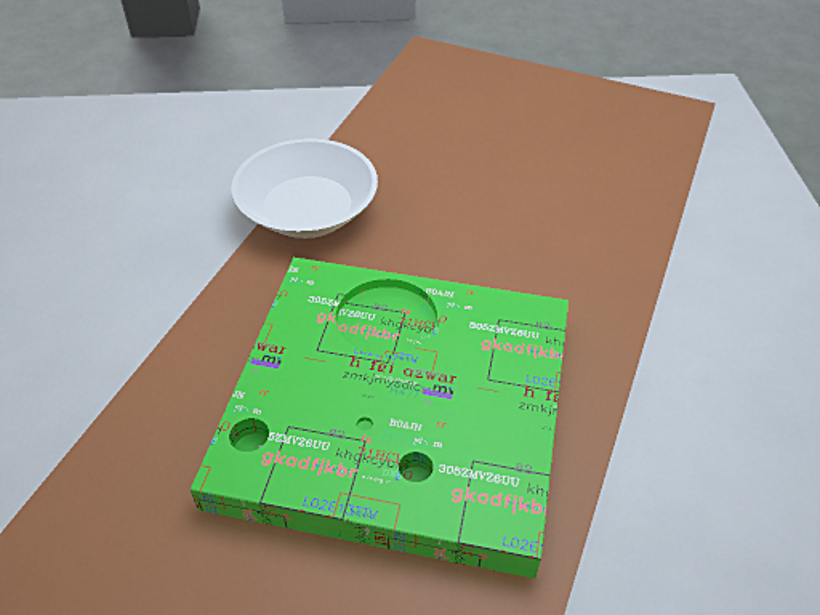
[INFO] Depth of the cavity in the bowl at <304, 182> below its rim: 18mm
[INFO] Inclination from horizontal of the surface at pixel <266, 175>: 50°
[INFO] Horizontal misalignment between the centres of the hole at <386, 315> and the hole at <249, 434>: 98mm
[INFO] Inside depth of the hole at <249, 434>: 13mm
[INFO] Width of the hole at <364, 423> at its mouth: 8mm
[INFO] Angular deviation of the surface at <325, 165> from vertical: 40°
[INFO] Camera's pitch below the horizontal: 48°
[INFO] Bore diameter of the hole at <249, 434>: 19mm
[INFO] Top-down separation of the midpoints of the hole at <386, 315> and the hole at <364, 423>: 70mm
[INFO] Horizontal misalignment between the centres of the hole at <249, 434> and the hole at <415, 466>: 80mm
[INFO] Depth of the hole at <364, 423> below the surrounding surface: 3mm
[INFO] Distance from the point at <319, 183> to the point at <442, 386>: 190mm
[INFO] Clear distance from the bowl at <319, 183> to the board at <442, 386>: 18mm
